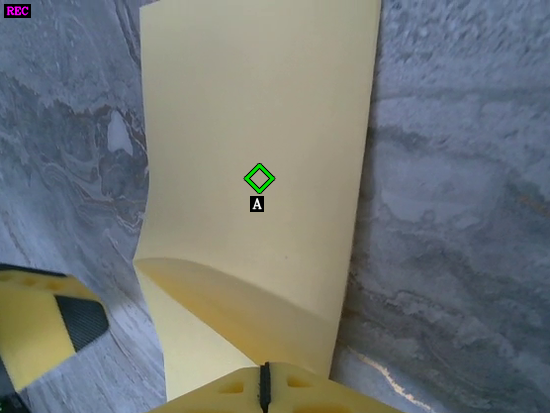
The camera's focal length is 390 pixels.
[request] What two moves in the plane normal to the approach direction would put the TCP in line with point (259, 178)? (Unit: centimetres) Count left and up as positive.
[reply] (0, 4)
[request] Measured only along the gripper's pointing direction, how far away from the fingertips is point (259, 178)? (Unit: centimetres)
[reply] 4
